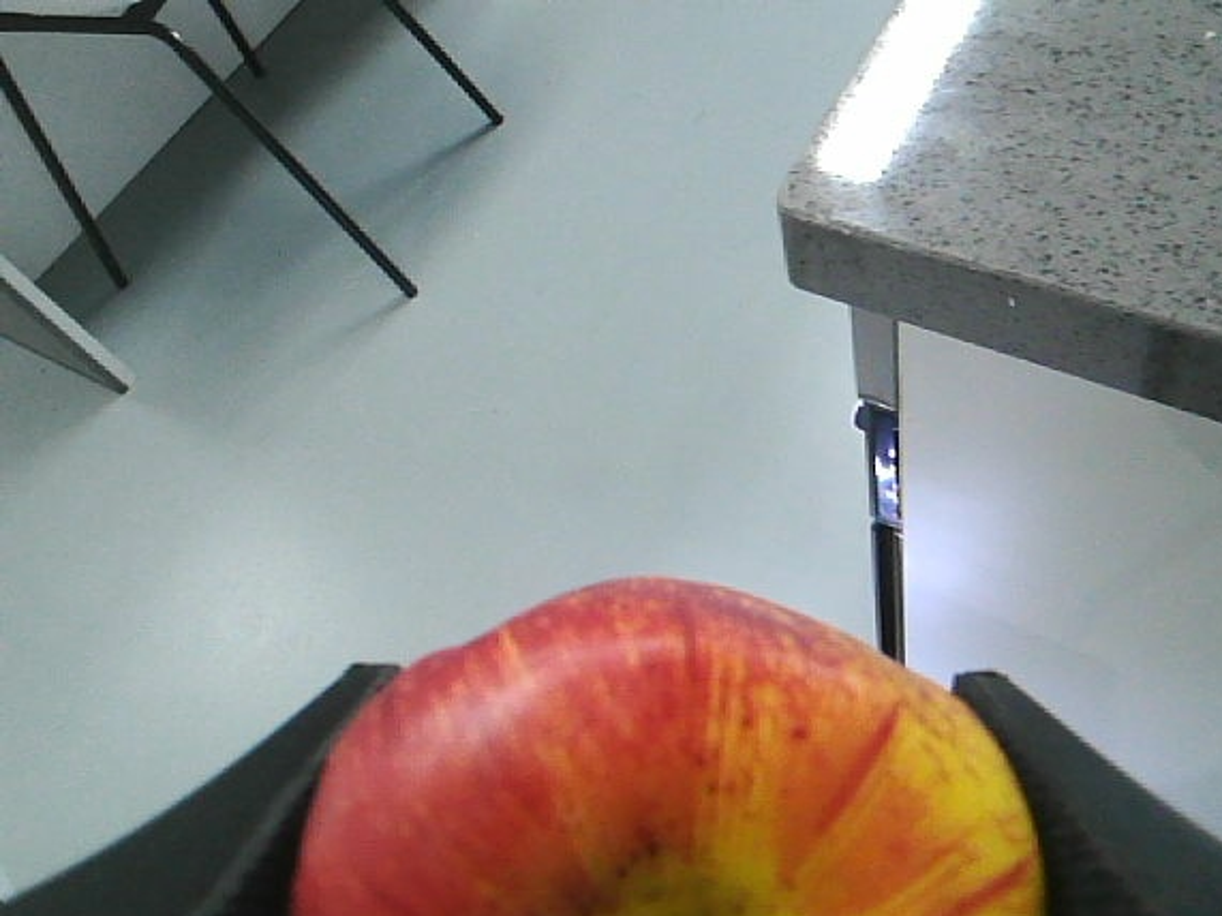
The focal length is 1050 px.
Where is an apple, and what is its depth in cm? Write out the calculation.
Location: (664, 803)
Endpoints: (313, 802), (1024, 802)
Apparent size = 1024 - 313 = 711 px
True size ~ 5.8 cm
Distance = focal length * true size / apparent size = 1050 * 5.8 / 711 = 8.6 cm
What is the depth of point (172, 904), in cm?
7.0
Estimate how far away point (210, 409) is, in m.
1.49
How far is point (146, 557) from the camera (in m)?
1.39
